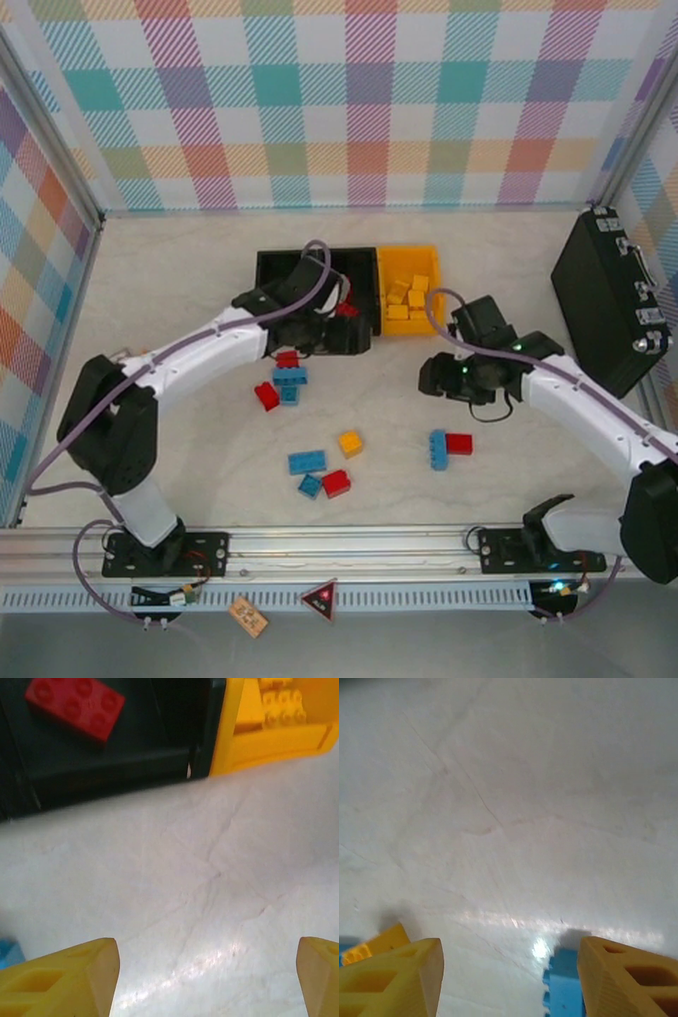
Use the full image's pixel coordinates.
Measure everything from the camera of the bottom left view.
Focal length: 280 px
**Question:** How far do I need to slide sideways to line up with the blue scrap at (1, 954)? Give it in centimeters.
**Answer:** 11 to the left

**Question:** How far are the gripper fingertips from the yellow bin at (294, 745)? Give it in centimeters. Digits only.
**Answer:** 18

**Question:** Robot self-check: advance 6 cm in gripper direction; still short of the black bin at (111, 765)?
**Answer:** Yes.

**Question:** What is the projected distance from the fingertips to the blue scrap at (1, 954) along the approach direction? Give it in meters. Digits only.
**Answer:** 0.04

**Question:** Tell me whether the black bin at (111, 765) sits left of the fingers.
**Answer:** Yes.

